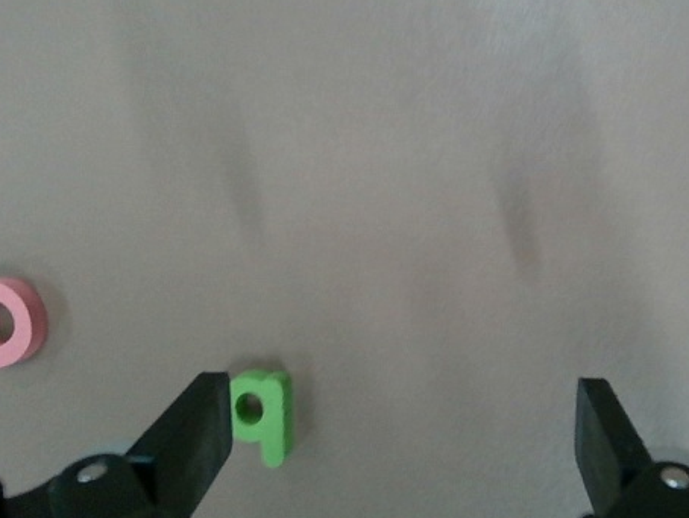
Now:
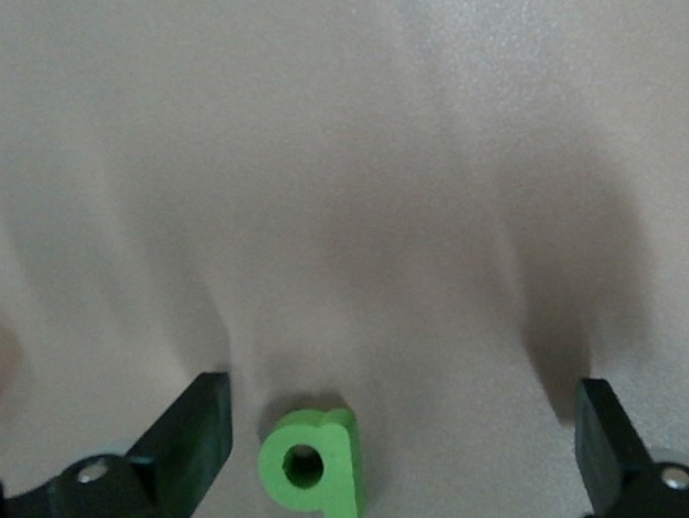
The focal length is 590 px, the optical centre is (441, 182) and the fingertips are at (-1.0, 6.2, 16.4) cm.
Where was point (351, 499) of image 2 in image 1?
[280, 435]
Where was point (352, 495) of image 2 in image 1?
[282, 433]
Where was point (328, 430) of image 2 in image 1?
[268, 385]
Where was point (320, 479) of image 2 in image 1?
[260, 419]
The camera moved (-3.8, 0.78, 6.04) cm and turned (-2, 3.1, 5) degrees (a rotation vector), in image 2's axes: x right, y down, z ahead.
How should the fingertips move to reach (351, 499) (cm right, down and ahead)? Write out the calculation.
In image 1: (280, 435)
Lens distortion: small
Without the rotation = (280, 435) rotated by (2, -3.1, -5) degrees = (270, 429)
Parallax in x = 270 - 351 = -81 px
Pixels from centre = 270 - 441 = -171 px
Depth = (focal length · move right - pixels from centre · move ahead) / parallax = (590 · (-3.8) - (-171) · 6.04) / (-81) = (-2242 - (-1032.84)) / (-81) = -1209.16 / (-81) = 14.9 cm
Right of the camera = (x - centre x) · depth / focal length = (351 - 441) · 14.9 / 590 = -2.3 cm
Down from the camera = (y - centre y) · depth / focal length = (499 - 182) · 14.9 / 590 = 8.0 cm
From the fingertips = (right, down, depth) - fingertips = (-2.3, 8.0, 14.9) - (-1.0, 6.2, 16.4) = (-1.3, 1.8, -1.5) cm
Would closing now pinch that exact spot? maybe
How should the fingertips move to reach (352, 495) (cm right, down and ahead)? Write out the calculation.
In image 1: (282, 433)
Lens distortion: small
Without the rotation = (282, 433) rotated by (2, -3.1, -5) degrees = (272, 427)
Parallax in x = 272 - 352 = -80 px
Pixels from centre = 272 - 441 = -169 px
Depth = (focal length · move right - pixels from centre · move ahead) / parallax = (590 · (-3.8) - (-169) · 6.04) / (-80) = (-2242 - (-1020.76)) / (-80) = -1221.24 / (-80) = 15.3 cm
Right of the camera = (x - centre x) · depth / focal length = (352 - 441) · 15.3 / 590 = -2.3 cm
Down from the camera = (y - centre y) · depth / focal length = (495 - 182) · 15.3 / 590 = 8.1 cm
From the fingertips = (right, down, depth) - fingertips = (-2.3, 8.1, 15.3) - (-1.0, 6.2, 16.4) = (-1.3, 1.9, -1.1) cm
Would closing now pinch that exact spot? maybe
